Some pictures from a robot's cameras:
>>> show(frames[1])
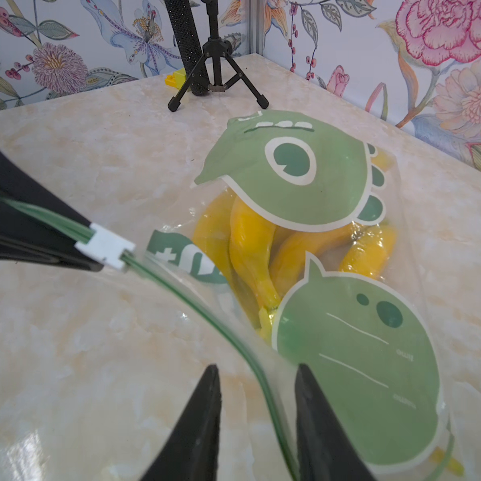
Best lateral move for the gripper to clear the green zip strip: right.
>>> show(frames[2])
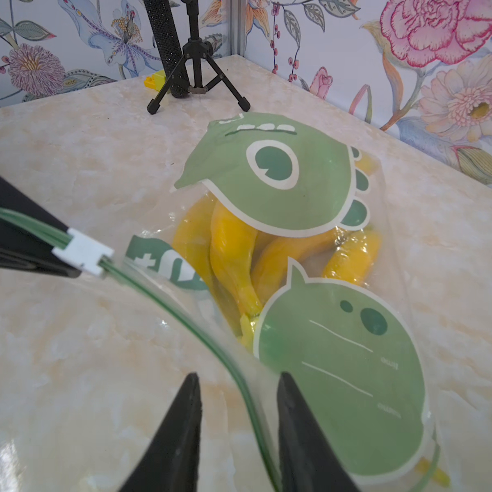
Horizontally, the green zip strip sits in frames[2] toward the left.
